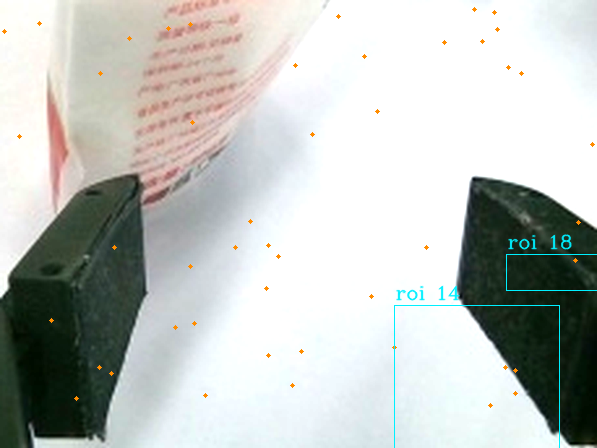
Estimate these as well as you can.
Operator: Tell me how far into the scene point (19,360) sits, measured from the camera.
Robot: 6.5 cm.
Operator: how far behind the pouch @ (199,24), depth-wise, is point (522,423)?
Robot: 10.3 cm.
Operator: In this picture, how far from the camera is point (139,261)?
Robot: 10.3 cm.
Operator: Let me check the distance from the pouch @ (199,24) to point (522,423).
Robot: 17.5 cm.
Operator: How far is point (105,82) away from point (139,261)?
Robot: 3.4 cm.
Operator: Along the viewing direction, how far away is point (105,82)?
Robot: 10.2 cm.
